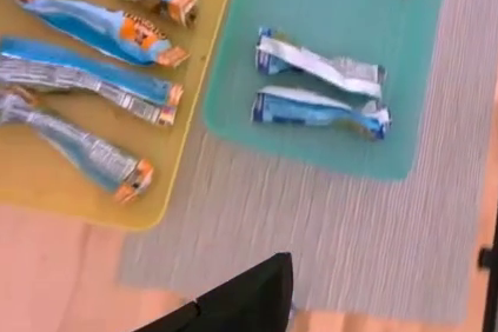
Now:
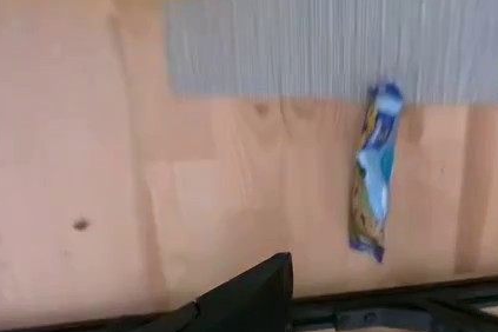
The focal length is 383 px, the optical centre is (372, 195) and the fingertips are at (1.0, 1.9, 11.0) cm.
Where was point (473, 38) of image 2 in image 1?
[352, 266]
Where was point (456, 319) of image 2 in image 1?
out of view
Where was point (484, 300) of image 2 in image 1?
out of view
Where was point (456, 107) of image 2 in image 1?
[335, 313]
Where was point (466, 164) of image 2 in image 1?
out of view
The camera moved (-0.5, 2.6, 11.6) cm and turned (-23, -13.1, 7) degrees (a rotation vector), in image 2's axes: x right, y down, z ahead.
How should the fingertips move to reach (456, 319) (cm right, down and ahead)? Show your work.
Same point in image 1: out of view, so can't triangulate
Depth ≈ 29.8 cm
Right of the camera = (x − centre x) × depth ÷ focal length = (456 − 372) × 29.8 ÷ 383 = 6.5 cm
Down from the camera = (y − centre y) × depth ÷ focal length = (319 − 195) × 29.8 ÷ 383 = 9.6 cm
Offset = (right, down, depth) − fingertips = (6.5, 9.6, 29.8) − (1.0, 1.9, 11.0) = (5.5, 7.7, 18.8) cm
Between the fingers? no
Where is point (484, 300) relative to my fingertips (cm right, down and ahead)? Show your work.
Same point in image 1: out of view, so can't triangulate
Depth ≈ 33.9 cm
Right of the camera = (x − centre x) × depth ÷ focal length = (484 − 372) × 33.9 ÷ 383 = 9.9 cm
Down from the camera = (y − centre y) × depth ÷ focal length = (300 − 195) × 33.9 ÷ 383 = 9.3 cm
Offset = (right, down, depth) − fingertips = (9.9, 9.3, 33.9) − (1.0, 1.9, 11.0) = (8.9, 7.4, 22.9) cm
Between the fingers? no
